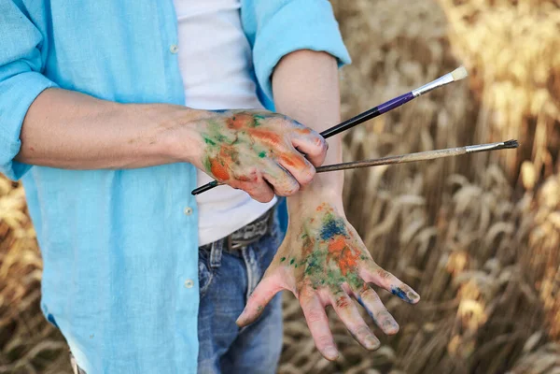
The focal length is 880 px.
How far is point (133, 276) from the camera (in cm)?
91.6
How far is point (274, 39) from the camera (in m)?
0.924
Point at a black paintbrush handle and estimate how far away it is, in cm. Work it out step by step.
Position in the image: (324, 135)
Opposite edges: (191, 193), (378, 110)
Span in pixels = √((378 - 191)² + (193 - 110)²) = 205 px
True span ≈ 20.5 cm
Distance from the camera = focal length × true span / span in pixels = 880 × 20.5 / 205 = 88.0 cm
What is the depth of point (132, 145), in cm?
84.7
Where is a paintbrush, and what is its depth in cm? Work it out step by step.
Position in the image: (374, 111)
Opposite edges: (193, 194), (466, 70)
Span in pixels = √((466 - 193)² + (194 - 70)²) = 300 px
True span ≈ 29.9 cm
Distance from the camera = focal length × true span / span in pixels = 880 × 29.9 / 300 = 87.7 cm
